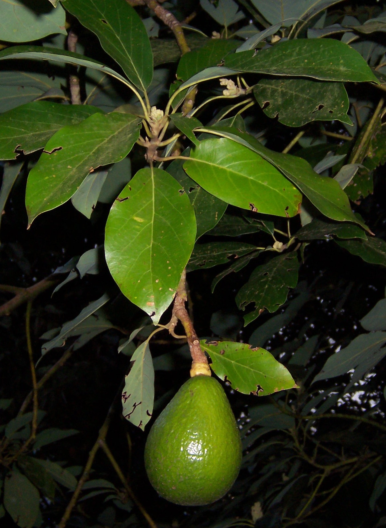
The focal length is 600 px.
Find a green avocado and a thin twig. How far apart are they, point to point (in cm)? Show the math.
Green avocado: at (194, 445), depth ≈ 49.2 cm
Thin twig: at (72, 75), depth ≈ 72.8 cm
Gap across the image ≈ 40.2 cm
Depth gap = 72.8 - 49.2 = 23.6 cm
Total distance = √(gap across the image² + depth gap²) = √(40.2² + 23.6²) = 46.6 cm
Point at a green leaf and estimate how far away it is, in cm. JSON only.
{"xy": [300, 177], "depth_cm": 53.3}
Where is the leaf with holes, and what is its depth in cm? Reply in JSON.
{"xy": [150, 240], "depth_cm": 49.0}
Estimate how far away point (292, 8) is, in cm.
75.5
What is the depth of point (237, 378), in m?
0.515
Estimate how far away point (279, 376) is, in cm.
50.8
